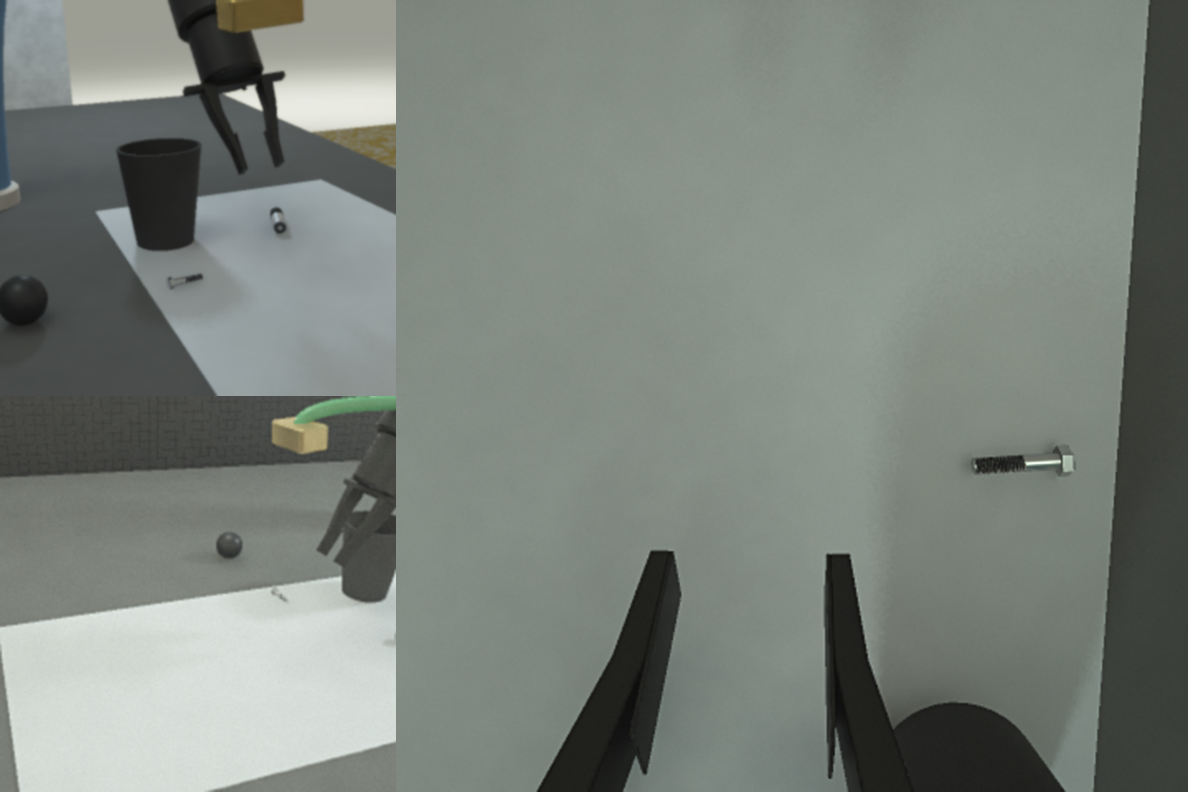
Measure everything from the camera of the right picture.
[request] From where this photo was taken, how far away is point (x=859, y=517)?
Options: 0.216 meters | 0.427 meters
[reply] 0.216 meters
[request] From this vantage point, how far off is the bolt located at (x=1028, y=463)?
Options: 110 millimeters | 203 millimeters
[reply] 203 millimeters
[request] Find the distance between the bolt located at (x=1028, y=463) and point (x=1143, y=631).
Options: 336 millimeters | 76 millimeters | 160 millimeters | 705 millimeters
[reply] 76 millimeters
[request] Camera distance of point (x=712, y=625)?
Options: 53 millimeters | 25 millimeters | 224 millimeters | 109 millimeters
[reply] 224 millimeters
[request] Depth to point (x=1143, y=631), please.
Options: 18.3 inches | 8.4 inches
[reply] 8.4 inches
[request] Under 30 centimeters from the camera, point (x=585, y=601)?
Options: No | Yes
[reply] Yes
